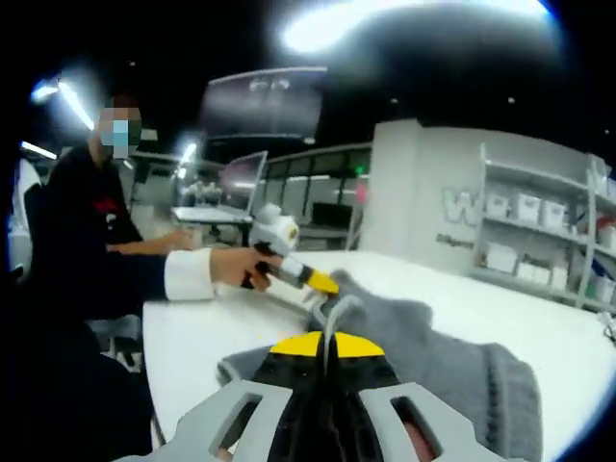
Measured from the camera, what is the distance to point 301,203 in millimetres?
4920

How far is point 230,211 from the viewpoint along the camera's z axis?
76.3 cm

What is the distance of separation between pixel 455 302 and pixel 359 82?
9.325 feet

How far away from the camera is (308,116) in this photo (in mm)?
634

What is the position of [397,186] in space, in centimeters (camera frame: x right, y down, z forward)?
(106.0, -74.7, 264.9)

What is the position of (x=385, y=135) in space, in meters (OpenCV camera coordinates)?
(0.990, -1.604, 2.741)

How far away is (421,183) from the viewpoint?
2.585 metres

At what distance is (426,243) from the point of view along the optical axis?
2539 mm

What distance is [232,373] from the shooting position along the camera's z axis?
151 millimetres

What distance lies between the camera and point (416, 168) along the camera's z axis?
2531mm

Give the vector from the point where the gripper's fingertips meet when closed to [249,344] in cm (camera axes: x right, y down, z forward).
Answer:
(-10.6, 8.4, 11.0)

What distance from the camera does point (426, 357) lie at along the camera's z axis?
0.237m

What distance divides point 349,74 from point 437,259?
273.0 cm

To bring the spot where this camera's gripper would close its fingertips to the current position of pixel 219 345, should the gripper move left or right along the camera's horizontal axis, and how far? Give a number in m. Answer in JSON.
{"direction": "left", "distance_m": 0.142}

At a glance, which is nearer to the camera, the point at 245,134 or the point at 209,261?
the point at 209,261

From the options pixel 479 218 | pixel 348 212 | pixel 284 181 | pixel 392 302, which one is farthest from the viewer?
pixel 284 181

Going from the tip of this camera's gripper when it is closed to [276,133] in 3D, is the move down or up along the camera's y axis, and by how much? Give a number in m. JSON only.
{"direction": "up", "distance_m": 0.444}

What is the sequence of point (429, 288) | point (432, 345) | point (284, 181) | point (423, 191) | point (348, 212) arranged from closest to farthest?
1. point (432, 345)
2. point (429, 288)
3. point (423, 191)
4. point (348, 212)
5. point (284, 181)

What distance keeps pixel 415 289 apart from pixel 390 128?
9.502 ft

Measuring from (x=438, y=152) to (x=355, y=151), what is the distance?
1.906 m

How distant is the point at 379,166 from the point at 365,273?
2.525m

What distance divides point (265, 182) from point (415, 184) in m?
4.639

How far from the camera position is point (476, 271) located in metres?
1.614

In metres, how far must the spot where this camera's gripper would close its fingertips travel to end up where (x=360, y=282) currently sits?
0.493

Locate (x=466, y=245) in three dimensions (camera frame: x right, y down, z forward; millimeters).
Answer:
(1870, 76, 2160)

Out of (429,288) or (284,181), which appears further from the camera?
(284,181)

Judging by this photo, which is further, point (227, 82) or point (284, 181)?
point (284, 181)
